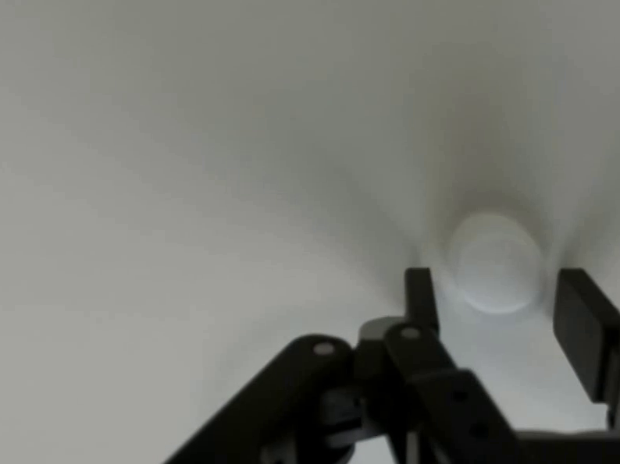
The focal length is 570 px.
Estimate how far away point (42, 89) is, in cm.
16.3
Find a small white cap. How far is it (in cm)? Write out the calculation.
Location: (495, 256)
Edges: (495, 214), (495, 313)
Size in the image = 313 - 214 = 99 px
Physical size ≈ 2.9 cm
Distance from the camera = focal length × physical size / size in the image = 570 × 2.9 / 99 = 16.7 cm
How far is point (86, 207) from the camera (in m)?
0.170
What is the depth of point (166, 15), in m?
0.156
